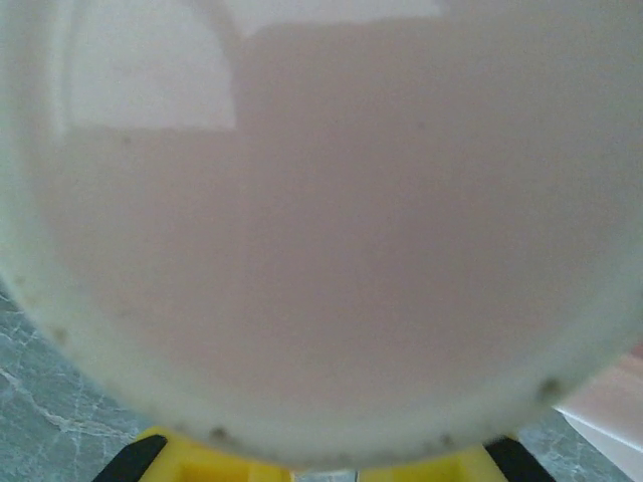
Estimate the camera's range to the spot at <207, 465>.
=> 6 centimetres.
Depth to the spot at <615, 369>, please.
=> 13 centimetres.
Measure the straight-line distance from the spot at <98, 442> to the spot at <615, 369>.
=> 18 centimetres.
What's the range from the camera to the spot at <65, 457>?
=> 14 centimetres.
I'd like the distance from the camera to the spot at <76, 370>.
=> 14 centimetres.
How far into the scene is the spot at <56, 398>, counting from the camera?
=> 14 centimetres.
